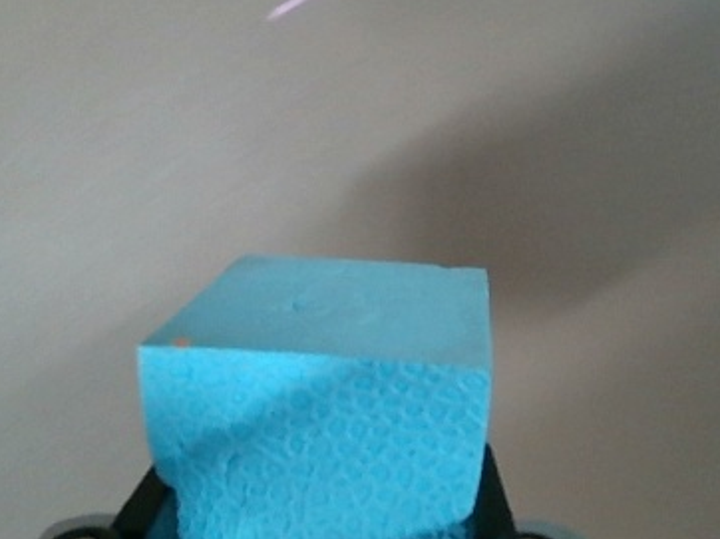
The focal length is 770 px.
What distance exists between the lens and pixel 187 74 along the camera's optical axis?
0.881 ft

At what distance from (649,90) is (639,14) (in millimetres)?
26

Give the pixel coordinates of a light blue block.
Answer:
[321, 454]

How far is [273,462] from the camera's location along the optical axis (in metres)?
0.132

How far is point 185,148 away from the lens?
275 millimetres

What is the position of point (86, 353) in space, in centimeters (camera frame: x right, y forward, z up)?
(-10.3, 29.6, -3.1)

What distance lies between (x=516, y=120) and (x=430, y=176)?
0.118 ft

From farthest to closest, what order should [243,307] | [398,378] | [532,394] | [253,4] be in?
[532,394] → [253,4] → [243,307] → [398,378]

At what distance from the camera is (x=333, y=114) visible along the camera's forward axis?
270 mm

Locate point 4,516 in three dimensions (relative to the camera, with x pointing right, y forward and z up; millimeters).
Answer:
(-141, 315, -97)

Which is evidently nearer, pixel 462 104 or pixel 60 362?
pixel 462 104

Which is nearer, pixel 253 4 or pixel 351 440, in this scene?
pixel 351 440

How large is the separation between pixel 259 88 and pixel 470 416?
6.94 inches

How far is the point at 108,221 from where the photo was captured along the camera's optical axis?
28.3 cm

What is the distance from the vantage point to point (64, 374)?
0.299 meters

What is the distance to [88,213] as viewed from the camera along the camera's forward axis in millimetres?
283

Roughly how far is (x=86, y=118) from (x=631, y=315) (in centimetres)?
21.1

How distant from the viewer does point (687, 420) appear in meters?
0.295
